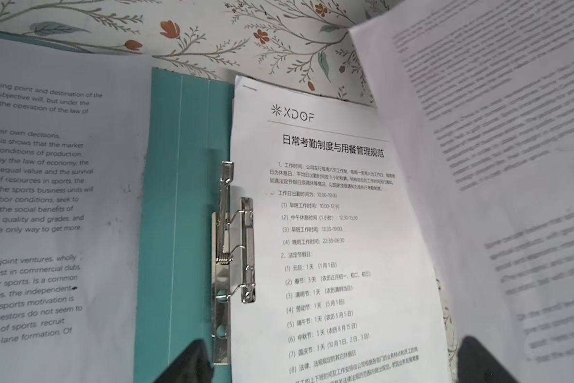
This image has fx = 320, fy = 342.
(1) Would cropping away the left half of the photo leave the thin teal-green card folder at x=189, y=104 in it?
Solution: no
(2) If the gripper slid straight sideways into the thin teal-green card folder at x=189, y=104, which side of the thin teal-green card folder at x=189, y=104, as the camera sees it, would not take the hit, right or left?
Solution: left
